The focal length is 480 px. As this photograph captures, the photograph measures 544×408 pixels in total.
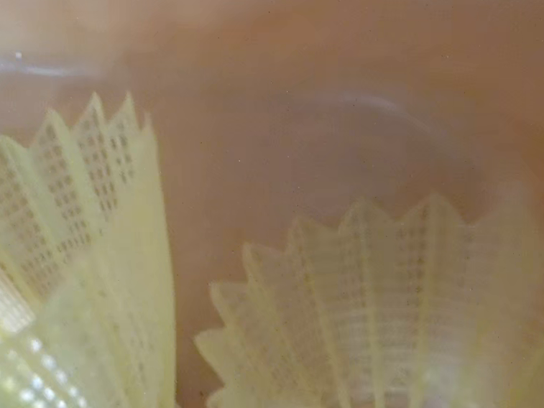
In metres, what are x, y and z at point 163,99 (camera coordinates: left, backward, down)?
(0.021, -0.093, -0.019)

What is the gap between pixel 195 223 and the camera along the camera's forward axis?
9.8 cm

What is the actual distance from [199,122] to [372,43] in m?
0.04

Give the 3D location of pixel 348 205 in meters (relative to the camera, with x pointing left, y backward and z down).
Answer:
(-0.014, -0.104, 0.001)

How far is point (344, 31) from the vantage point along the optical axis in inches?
3.94

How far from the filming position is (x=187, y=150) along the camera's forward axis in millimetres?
96

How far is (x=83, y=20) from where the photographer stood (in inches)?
3.47

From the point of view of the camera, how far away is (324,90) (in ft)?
0.33

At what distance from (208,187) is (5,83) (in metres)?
0.04

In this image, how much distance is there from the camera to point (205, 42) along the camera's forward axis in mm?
94

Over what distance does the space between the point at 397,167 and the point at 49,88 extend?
0.07m

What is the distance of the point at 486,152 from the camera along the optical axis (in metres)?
0.11

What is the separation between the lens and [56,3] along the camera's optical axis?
8.7 cm

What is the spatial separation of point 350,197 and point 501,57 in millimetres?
36
